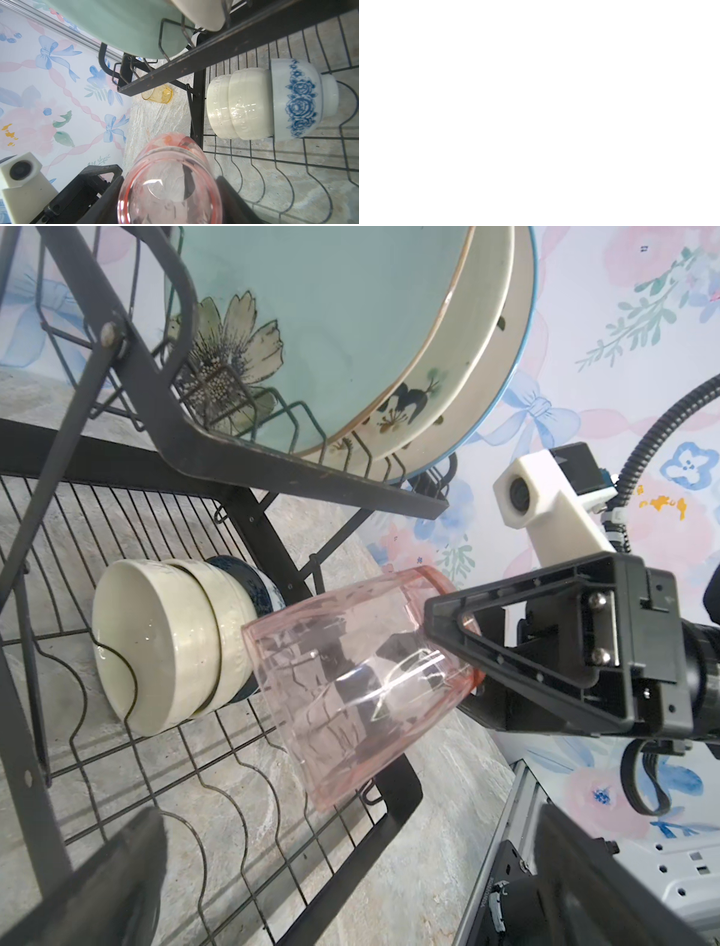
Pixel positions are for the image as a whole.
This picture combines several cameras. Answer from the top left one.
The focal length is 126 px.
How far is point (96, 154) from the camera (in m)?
0.625
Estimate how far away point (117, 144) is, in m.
0.704
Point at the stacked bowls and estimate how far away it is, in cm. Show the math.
Location: (242, 108)
Opposite edges: (271, 60), (273, 134)
Span in pixels = sqrt((273 - 271)^2 + (134 - 60)^2) = 74 px
Actual span: about 9.2 cm
Depth = focal length * actual span / span in pixels = 126 * 9.2 / 74 = 15.7 cm
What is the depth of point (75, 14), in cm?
6.7
